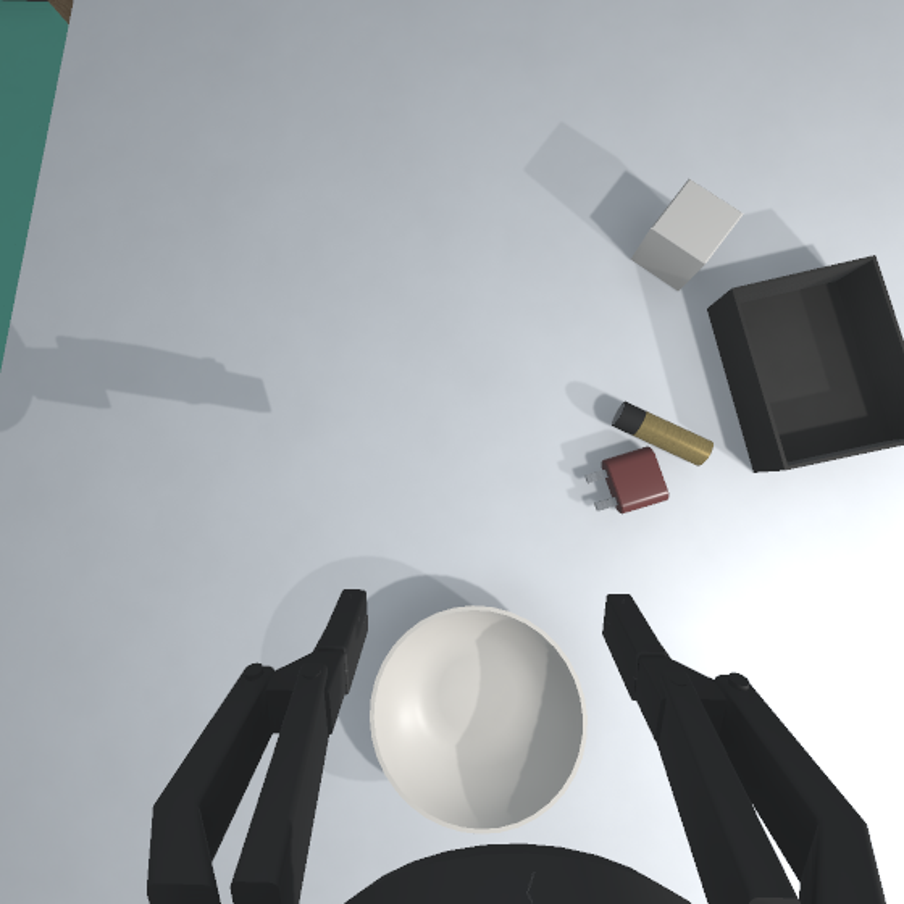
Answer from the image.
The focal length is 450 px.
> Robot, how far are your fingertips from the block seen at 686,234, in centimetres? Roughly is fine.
31 cm
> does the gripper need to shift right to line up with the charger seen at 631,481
yes
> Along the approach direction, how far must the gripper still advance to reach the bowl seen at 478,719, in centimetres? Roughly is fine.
14 cm
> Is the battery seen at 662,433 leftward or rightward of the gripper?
right
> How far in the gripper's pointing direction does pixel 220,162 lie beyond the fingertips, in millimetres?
315 mm
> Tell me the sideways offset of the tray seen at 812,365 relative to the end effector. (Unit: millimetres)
261 mm to the right
